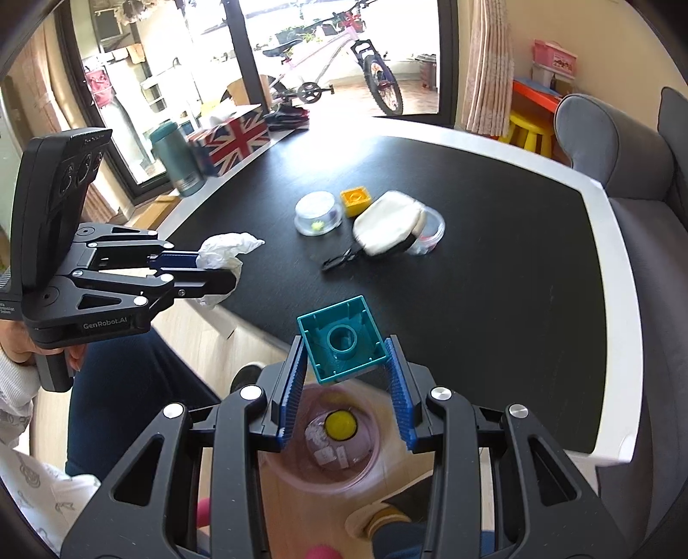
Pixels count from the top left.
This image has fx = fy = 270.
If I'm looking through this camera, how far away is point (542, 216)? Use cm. About 30 centimeters from the camera.
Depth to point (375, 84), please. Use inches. Maybe 50 inches.
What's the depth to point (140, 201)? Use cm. 143 centimeters, roughly.
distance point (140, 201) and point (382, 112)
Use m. Just about 1.77 meters.
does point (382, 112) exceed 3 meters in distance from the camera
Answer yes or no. no
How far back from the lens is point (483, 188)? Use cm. Roughly 34 centimeters.
